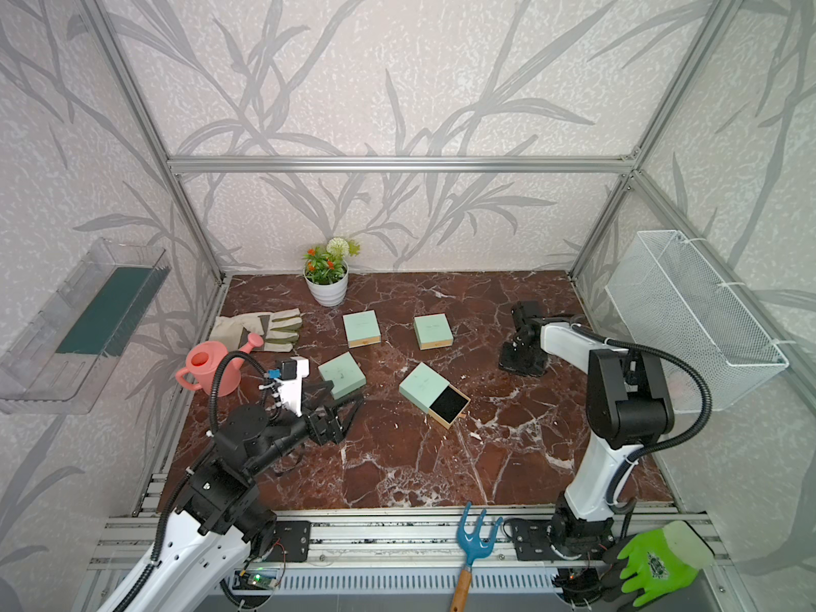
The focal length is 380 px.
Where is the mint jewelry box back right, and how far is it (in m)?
(433, 331), 1.055 m
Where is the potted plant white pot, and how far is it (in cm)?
(334, 294), 109.5 cm
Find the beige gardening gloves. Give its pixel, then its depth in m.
(279, 330), 1.079 m
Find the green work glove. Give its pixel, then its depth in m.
(663, 561), 0.715 m
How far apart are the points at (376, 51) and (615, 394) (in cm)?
78.9
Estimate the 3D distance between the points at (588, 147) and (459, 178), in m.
0.326
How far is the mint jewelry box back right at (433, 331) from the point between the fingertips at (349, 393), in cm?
43.4
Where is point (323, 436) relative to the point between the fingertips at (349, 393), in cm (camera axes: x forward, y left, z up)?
-8.2, 3.5, -4.9
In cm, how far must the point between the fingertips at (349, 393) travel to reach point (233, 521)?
25.9
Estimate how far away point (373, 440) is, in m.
0.888
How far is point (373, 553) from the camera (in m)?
0.739
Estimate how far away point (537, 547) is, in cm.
74.0
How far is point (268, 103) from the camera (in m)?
0.869
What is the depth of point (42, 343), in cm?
63.2
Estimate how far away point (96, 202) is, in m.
0.755
